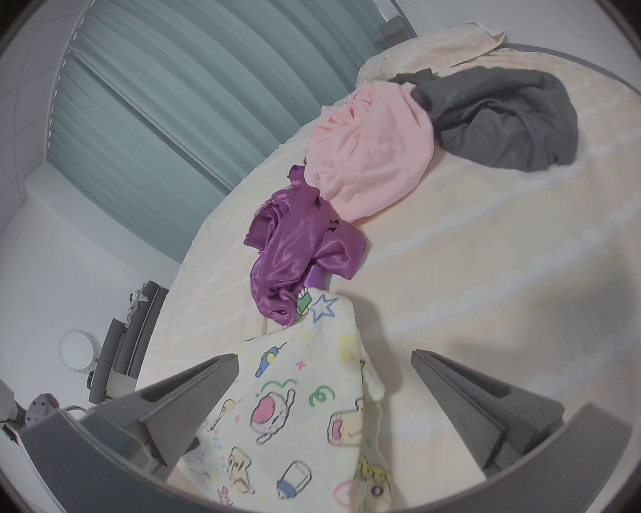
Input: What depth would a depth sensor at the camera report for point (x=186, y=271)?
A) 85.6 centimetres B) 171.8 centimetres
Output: A)
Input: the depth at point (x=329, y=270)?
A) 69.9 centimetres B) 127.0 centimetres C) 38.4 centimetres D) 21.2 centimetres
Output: D)
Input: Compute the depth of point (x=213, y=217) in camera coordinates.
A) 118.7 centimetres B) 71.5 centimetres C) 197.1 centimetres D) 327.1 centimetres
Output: A)
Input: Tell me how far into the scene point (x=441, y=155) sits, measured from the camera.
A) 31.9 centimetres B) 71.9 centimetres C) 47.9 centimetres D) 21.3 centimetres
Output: D)
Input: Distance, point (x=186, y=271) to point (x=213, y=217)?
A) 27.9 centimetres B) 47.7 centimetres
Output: B)
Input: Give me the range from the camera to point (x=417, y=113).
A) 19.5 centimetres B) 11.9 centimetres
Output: A)
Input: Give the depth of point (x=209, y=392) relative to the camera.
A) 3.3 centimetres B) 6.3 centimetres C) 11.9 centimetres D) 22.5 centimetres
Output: B)
